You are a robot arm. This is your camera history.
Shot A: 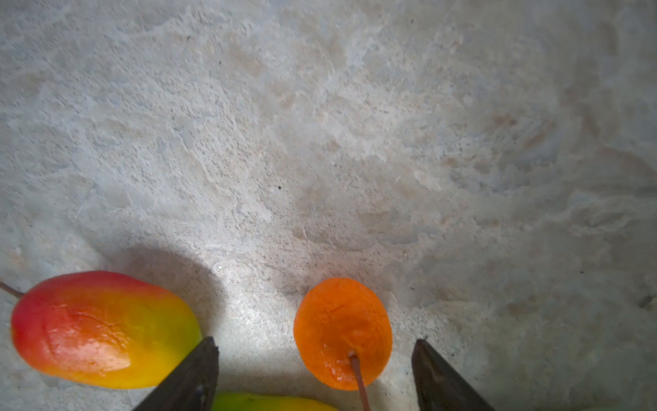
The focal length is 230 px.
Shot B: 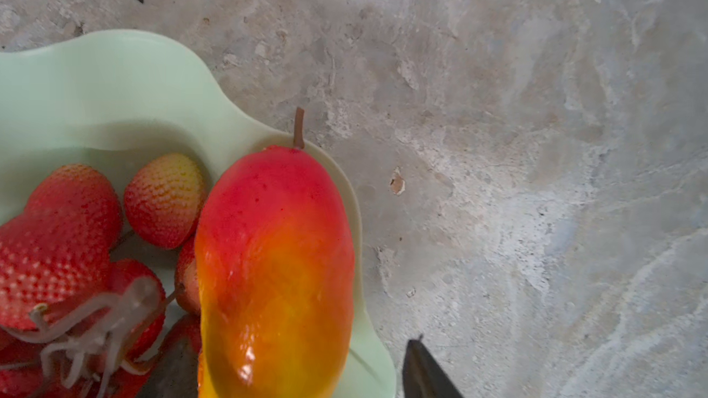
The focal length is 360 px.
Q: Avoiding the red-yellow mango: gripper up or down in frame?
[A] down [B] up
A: [A]
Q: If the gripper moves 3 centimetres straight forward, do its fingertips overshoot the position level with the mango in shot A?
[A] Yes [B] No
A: [A]
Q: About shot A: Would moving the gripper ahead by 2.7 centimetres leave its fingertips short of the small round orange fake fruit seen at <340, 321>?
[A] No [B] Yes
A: [A]
